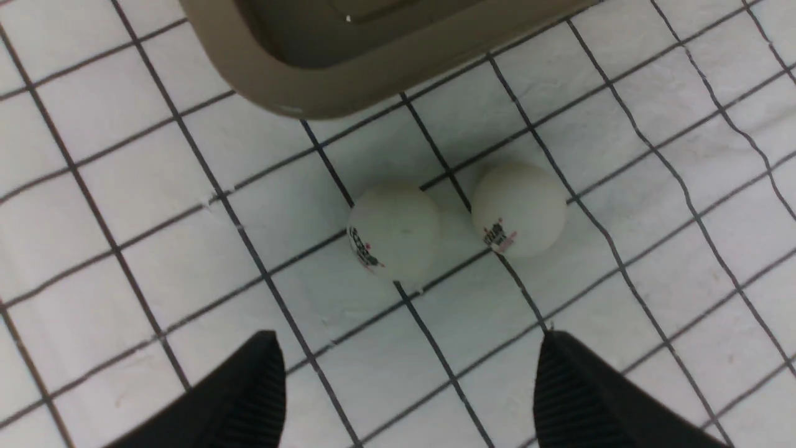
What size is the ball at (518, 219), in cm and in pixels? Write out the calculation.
Real span ≈ 3.9 cm
Edges: (518, 163), (518, 257)
Span in the image = 257 - 163 = 94 px
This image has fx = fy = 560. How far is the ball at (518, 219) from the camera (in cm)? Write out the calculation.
Distance from the camera = focal length · real span / span in the image = 560 · 3.9 / 94 = 23.2 cm
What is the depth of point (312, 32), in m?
0.270
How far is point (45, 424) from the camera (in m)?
0.222
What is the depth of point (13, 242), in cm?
23.4
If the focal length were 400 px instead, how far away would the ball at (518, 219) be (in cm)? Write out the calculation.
Distance from the camera = focal length · real span / span in the image = 400 · 3.9 / 94 = 16.6 cm
